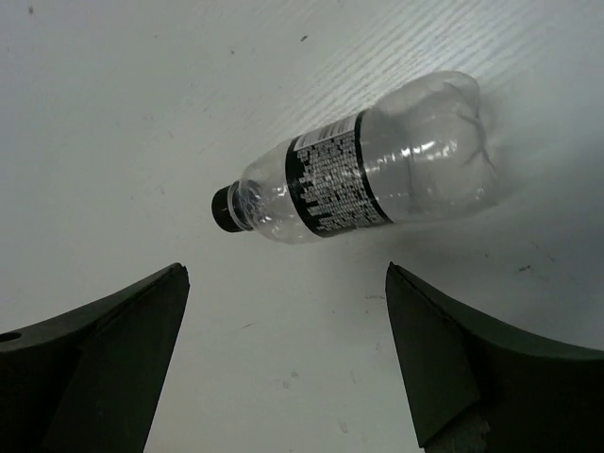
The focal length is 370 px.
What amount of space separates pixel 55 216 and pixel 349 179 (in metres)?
0.36

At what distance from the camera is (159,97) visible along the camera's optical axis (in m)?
0.28

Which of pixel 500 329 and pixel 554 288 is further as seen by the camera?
pixel 554 288

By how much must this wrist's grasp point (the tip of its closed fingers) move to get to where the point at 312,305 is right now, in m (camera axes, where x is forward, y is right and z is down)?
(0.111, 0.014, 0.035)

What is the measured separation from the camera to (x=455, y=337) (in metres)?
0.08

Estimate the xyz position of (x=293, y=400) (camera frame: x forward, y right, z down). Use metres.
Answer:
(0.296, -0.007, 0.136)

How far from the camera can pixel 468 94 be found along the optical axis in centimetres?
14.6

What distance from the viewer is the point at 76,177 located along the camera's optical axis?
35.2 centimetres

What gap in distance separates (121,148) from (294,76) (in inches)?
6.93

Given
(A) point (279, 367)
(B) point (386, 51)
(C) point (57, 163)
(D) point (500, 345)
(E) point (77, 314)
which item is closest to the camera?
(D) point (500, 345)

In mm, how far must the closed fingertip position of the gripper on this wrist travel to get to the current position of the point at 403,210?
58

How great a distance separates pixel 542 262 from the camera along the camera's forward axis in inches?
7.25

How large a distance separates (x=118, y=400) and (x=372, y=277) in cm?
16.6

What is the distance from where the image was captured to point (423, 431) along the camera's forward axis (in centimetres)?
10.6

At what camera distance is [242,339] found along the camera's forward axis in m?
0.30

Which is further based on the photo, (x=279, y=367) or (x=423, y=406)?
(x=279, y=367)

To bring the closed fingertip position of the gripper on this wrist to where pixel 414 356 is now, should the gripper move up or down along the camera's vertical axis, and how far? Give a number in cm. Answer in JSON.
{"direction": "down", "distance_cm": 2.2}

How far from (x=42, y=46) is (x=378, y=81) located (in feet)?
1.01

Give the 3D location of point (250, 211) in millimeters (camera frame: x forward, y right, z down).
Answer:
(199, -28, -11)

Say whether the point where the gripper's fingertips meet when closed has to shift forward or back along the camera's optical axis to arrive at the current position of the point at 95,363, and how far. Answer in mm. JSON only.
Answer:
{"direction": "back", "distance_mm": 65}

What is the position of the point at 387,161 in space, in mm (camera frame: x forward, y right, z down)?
(152, 35, -29)

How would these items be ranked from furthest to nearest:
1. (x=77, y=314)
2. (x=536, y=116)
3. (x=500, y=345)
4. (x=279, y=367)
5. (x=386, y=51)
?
1. (x=279, y=367)
2. (x=386, y=51)
3. (x=536, y=116)
4. (x=77, y=314)
5. (x=500, y=345)

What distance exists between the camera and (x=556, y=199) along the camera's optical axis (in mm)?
174

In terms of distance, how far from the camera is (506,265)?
0.632 ft

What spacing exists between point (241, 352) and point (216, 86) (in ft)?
0.69

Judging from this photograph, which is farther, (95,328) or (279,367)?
(279,367)

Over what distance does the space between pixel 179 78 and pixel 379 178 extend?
0.598ft
